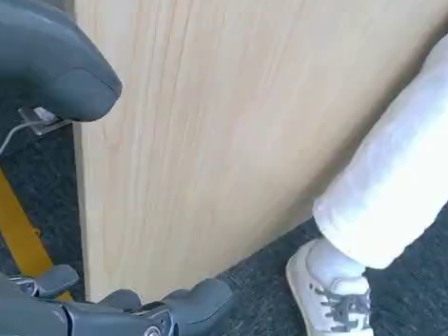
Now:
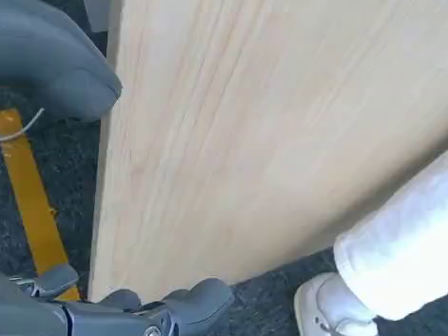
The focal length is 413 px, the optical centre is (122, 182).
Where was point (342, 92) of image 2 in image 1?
[288, 52]
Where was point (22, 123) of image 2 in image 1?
out of view
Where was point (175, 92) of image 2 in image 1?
[135, 67]
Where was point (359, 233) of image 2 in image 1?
[333, 192]
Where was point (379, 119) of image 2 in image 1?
[327, 77]
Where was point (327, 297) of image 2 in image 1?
[316, 262]
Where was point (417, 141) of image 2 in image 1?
[365, 96]
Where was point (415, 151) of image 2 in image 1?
[366, 107]
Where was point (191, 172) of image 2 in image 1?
[164, 150]
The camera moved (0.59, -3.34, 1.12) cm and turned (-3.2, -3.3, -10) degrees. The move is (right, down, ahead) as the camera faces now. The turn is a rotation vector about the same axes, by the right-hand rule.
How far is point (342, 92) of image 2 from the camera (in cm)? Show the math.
Same point in image 1: (288, 52)
Lens distortion: small
With the camera's turn undone = (288, 52) rotated by (3.2, 3.3, 10) degrees = (343, 57)
Shift in y = 57 - 92 = -35 px
Pixels from centre = 57 - 182 = -125 px
Depth = (focal length · move down - pixels from centre · move ahead) / shift = (413 · (-3.34) - (-125) · 1.12) / (-35) = (-1379.42 - (-140)) / (-35) = -1239.42 / (-35) = 35.4 cm
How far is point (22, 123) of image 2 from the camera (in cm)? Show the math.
Same point in image 1: out of view, so can't triangulate
Depth ≈ 95.2 cm
